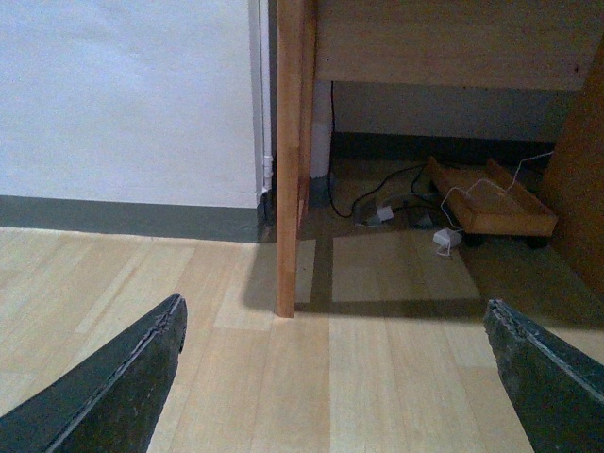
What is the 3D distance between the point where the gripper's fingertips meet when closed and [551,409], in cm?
5.2

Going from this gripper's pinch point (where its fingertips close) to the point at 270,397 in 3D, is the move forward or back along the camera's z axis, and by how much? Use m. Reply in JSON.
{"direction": "forward", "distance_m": 0.535}

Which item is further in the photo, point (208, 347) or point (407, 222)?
point (407, 222)

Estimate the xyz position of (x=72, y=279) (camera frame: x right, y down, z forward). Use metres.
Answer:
(-0.549, 0.115, 0.894)

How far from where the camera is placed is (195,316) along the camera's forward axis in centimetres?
79.8

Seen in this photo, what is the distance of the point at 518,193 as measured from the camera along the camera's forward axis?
1172 mm

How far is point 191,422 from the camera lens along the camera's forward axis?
59.5 centimetres

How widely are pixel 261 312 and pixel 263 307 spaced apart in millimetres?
18

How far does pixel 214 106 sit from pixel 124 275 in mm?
483

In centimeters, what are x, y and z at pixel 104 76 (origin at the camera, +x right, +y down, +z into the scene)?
(-49.7, -39.1, 94.1)

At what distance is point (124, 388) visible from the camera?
0.234 feet

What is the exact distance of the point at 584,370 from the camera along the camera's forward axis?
2.84 inches

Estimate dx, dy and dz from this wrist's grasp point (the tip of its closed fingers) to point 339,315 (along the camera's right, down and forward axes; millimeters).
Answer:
(72, 159, 709)

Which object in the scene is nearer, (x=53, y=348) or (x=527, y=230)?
(x=53, y=348)

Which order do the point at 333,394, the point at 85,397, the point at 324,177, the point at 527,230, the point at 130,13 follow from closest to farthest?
the point at 85,397
the point at 333,394
the point at 130,13
the point at 527,230
the point at 324,177

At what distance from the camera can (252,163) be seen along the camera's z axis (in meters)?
1.082

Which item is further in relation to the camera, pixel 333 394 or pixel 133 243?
pixel 133 243

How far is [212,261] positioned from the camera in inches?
37.58

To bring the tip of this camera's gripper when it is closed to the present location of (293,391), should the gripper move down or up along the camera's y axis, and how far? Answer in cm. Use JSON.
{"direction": "down", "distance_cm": 25.4}

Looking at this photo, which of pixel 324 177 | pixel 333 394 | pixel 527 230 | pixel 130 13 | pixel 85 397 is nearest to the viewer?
pixel 85 397

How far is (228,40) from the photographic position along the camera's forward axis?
0.872m

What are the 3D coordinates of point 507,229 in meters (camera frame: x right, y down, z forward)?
(0.564, -0.006, 1.026)

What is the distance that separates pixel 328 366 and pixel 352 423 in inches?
4.55

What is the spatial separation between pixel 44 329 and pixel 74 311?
62 millimetres

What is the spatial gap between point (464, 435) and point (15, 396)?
0.733 meters

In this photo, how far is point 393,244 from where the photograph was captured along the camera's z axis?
3.437 ft

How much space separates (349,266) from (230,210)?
1.366ft
